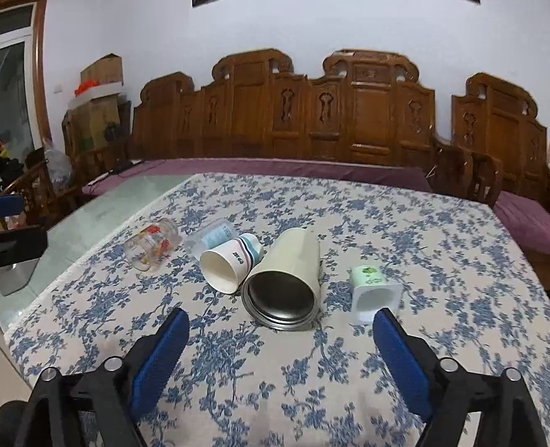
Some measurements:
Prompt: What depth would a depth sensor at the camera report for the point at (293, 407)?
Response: About 207 mm

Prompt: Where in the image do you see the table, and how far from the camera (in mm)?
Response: (489, 337), 232 mm

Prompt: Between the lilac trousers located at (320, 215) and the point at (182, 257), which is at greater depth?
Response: I can't see the lilac trousers here.

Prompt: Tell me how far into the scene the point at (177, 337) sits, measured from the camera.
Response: About 96 mm

